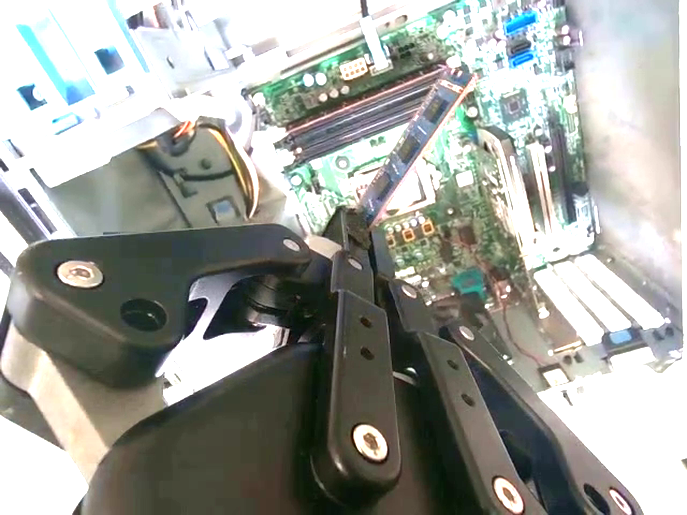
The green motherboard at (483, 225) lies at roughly 39.2 cm from the camera.
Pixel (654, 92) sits 25.1 cm from the camera.
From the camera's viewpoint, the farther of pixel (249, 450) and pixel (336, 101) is pixel (336, 101).
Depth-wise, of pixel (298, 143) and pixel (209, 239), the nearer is pixel (209, 239).
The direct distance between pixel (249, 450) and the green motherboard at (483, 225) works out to 36.5 cm.
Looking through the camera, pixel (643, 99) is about 26.3 cm away.
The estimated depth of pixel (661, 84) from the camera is 24.2 cm.
